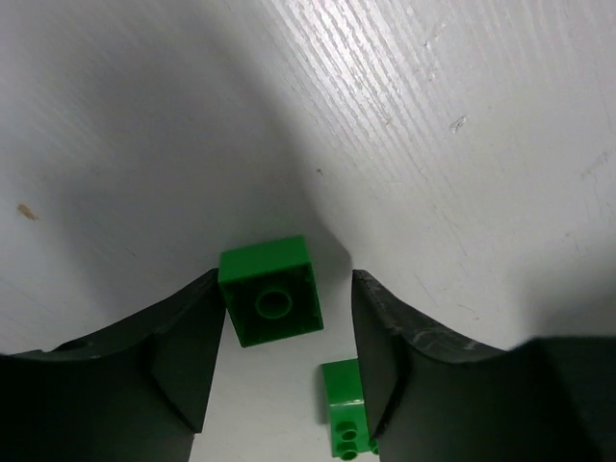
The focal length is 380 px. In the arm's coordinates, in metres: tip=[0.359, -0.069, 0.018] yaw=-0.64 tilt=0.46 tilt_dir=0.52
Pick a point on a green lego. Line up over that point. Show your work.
Green lego: pixel (269, 292)
Going straight down, the gripper lands at: (287, 277)
Error right in the picture ≈ -0.007 m
Error up in the picture ≈ 0.003 m
Picture right, in the arm's axes = (cos(yaw), sin(yaw)) = (cos(-0.64), sin(-0.64)) = (0.802, -0.597)
Picture up, in the arm's axes = (-sin(yaw), cos(yaw)) = (0.597, 0.802)
Move = error right * picture right + error up * picture up = -0.007 * (0.802, -0.597) + 0.003 * (0.597, 0.802) = (-0.004, 0.007) m
Target = tip + move = (0.359, -0.069) + (-0.004, 0.007) = (0.355, -0.062) m
Length of the move = sqrt((-0.004)^2 + 0.007^2) = 0.008 m
Already lined up (within 0.02 m)? 0.008 < 0.02, so yes
